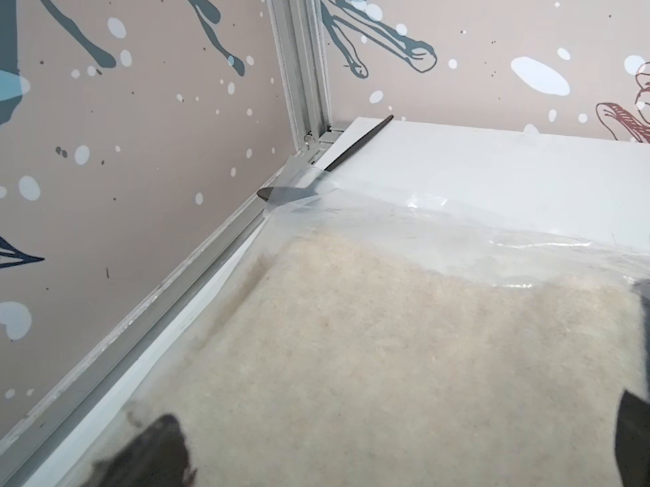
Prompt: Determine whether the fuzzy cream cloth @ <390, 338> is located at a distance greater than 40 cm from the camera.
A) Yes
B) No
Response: B

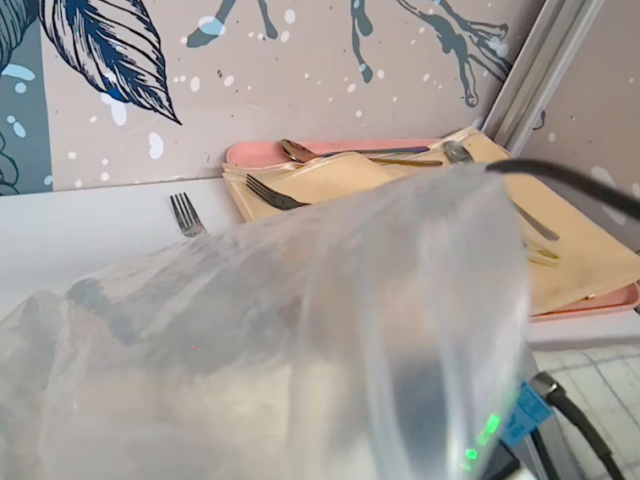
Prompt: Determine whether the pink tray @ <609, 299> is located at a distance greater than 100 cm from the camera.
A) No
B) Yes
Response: A

